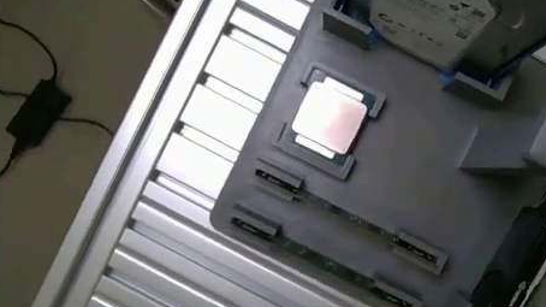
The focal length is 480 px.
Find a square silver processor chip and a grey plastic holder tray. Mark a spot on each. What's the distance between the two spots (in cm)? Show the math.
Square silver processor chip: at (328, 119), depth ≈ 32.0 cm
Grey plastic holder tray: at (390, 217), depth ≈ 33.5 cm
Gap in the image plane ≈ 8.0 cm
Depth gap = 33.5 − 32.0 = 1.5 cm
Straight-line distance = √(gap in the image plane² + depth gap²) = √(8.0² + 1.5²) = 8.1 cm
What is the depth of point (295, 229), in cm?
33.9
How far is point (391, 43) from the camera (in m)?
0.33
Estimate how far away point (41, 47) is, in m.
1.20
